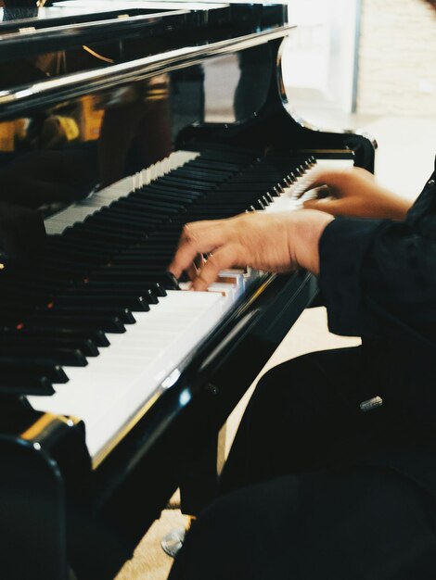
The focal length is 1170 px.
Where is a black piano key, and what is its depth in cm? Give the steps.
Location: (59, 333)
Edges: (3, 330), (107, 337)
Size in pixels = sqrt((107 - 3)**2 + (337 - 330)**2) = 104 px
Real size ~ 9.0 cm
Distance = focal length * real size / size in pixels = 1170 * 9.0 / 104 = 101.2 cm
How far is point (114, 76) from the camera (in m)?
1.164
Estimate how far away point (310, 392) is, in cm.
128.4
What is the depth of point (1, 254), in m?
1.099
